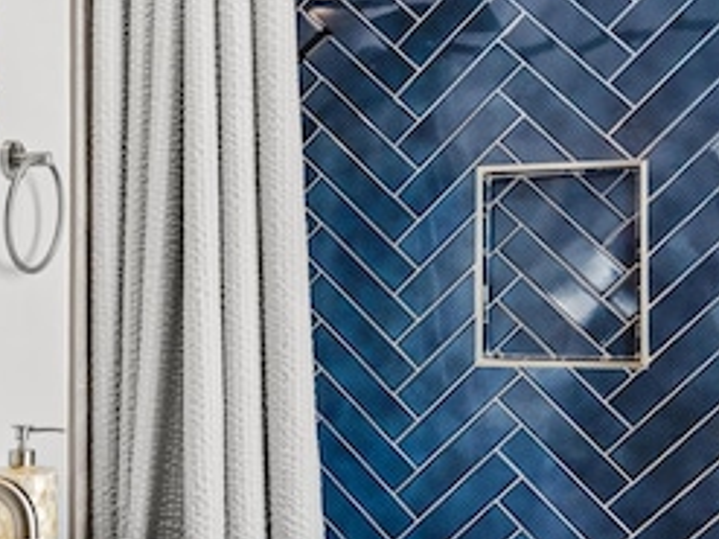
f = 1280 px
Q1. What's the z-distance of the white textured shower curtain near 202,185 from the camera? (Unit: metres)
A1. 1.715 metres

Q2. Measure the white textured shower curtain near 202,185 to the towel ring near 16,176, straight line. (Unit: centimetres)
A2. 25.2 centimetres

